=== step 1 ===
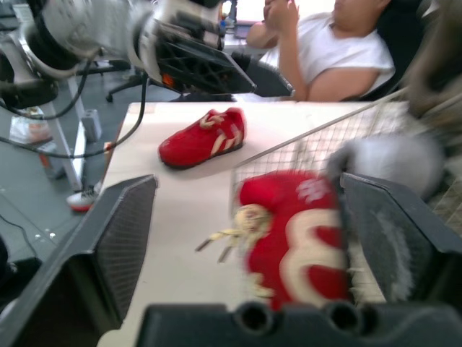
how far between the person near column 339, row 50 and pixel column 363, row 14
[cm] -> 11.2 cm
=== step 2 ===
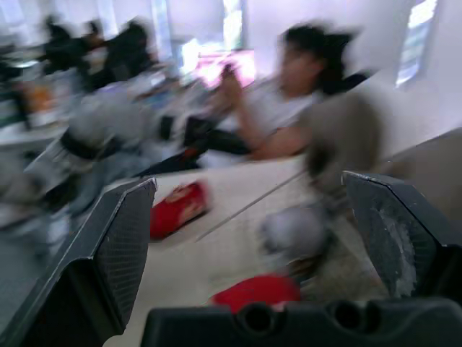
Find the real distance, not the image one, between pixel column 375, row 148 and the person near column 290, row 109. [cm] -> 78.6 cm
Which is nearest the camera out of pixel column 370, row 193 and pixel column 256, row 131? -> pixel column 370, row 193
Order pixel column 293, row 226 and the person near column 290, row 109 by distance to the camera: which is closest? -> pixel column 293, row 226
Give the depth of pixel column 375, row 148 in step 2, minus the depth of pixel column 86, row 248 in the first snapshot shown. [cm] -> 17.4 cm
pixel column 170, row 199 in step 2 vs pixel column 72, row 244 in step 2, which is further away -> pixel column 170, row 199 in step 2
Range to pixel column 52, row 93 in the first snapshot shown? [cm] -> 35.1 cm
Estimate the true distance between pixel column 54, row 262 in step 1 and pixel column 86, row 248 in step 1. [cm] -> 0.7 cm
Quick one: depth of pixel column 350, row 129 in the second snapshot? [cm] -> 24.5 cm
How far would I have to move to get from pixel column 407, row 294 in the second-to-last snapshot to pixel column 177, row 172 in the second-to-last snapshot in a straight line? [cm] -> 41.5 cm
